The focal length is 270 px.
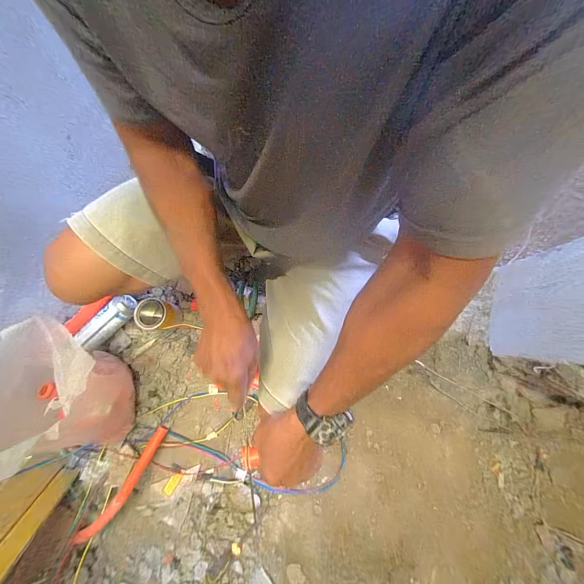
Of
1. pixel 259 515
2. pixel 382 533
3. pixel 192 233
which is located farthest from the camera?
pixel 259 515

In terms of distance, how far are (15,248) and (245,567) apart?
2.989ft

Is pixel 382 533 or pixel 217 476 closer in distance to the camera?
pixel 382 533

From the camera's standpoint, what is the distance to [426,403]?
65.9 cm

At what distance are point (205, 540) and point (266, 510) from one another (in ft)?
0.599

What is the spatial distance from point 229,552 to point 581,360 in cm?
86.7

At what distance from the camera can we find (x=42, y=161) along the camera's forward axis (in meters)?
0.524

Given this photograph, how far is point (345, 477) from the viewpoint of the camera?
2.212 ft

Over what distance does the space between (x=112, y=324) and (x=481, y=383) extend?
3.052 feet

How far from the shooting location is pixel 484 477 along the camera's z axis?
25.98 inches

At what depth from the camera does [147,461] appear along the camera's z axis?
695mm

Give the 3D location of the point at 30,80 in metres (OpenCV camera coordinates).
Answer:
(-0.451, -0.365, 0.461)

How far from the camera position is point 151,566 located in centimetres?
69.9

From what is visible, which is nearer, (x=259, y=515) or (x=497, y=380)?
(x=497, y=380)

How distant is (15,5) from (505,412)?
48.00 inches

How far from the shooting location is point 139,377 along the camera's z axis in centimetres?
76.6

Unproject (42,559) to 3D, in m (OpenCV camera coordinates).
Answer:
(-0.650, 0.697, 0.695)

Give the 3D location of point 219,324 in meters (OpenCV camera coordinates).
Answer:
(-0.099, 0.044, 0.365)

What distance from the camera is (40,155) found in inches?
20.43

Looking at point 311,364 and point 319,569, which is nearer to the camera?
point 311,364

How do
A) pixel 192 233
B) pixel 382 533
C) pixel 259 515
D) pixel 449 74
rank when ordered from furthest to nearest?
pixel 259 515
pixel 382 533
pixel 192 233
pixel 449 74

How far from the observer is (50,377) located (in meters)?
0.676

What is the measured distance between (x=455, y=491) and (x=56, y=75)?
1.206 m
